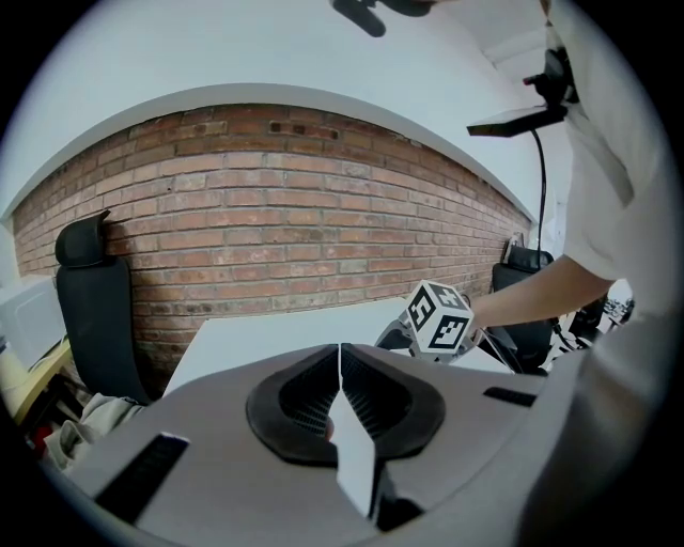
- How much distance lies between the spot at pixel (235, 252) and the brick wall at (300, 204), point to point, in cm?
- 26.2 centimetres
- How much distance lies between the spot at pixel (401, 319) and the spot at pixel (297, 166), point to point, in cm?
- 52.2 centimetres
- How much distance lies between the spot at pixel (205, 347) and the spot at pixel (260, 198), point to point, in cm?
- 47.0 centimetres
- How much distance lies between the spot at pixel (416, 237) and the spot at pixel (487, 285), point to point, in cm?
- 109.6 centimetres
